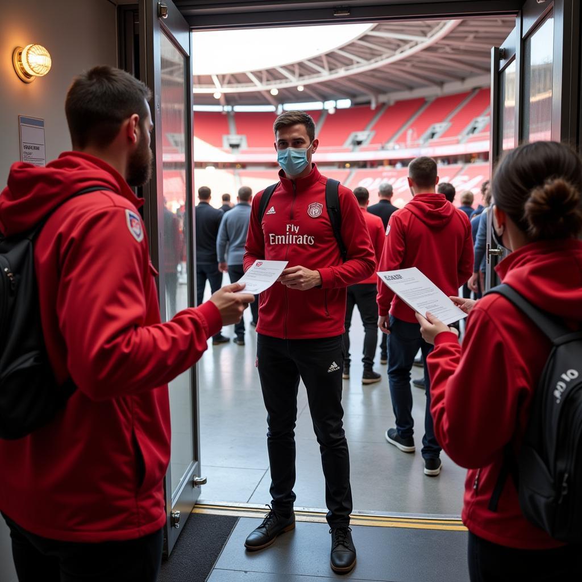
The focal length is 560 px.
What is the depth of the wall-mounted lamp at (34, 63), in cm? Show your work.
Endpoints: (30, 44), (30, 83)
Real span ≈ 14.6 cm
Span in the image = 83 - 44 = 39 px
Depth = focal length · real span / span in the image = 560 · 14.6 / 39 = 209.6 cm
